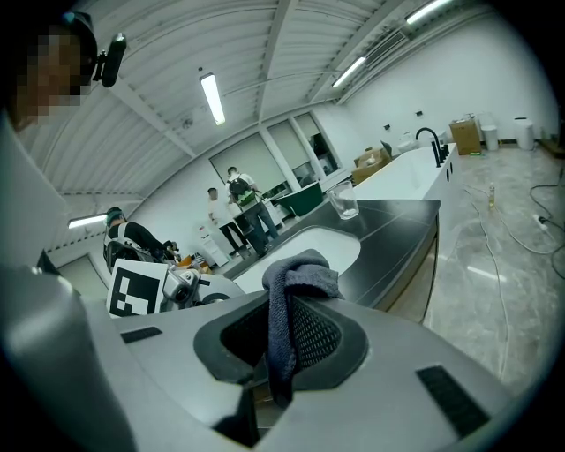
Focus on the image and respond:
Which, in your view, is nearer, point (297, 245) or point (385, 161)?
point (297, 245)

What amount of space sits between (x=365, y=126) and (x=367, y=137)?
0.39m

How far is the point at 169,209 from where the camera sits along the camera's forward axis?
2.97m

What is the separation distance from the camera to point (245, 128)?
300.1 centimetres

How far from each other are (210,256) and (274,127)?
4.20 m

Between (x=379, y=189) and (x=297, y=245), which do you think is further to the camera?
(x=379, y=189)

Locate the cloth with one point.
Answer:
(296, 283)

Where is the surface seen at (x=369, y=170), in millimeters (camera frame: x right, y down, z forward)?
(1679, -1077, 2244)

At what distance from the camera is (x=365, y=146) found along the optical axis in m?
4.08

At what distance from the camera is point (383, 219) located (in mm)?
299

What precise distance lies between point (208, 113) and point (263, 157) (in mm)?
1823

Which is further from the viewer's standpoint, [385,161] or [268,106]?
[268,106]

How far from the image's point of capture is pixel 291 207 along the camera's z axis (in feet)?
10.26

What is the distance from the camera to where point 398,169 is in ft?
3.34

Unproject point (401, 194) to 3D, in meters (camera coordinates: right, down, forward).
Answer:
(0.736, -0.195, 0.666)

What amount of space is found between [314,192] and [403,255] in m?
3.27

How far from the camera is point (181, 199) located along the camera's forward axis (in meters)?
3.04

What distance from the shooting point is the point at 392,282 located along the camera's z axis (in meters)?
0.16
